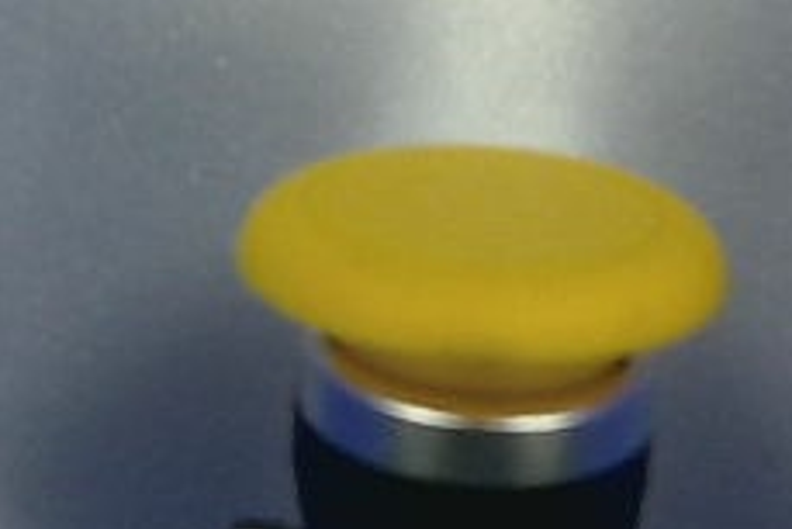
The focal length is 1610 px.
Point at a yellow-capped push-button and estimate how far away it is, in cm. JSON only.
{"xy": [482, 281], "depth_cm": 12.8}
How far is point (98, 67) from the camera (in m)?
0.17
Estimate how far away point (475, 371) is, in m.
0.12
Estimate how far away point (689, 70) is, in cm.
16.4
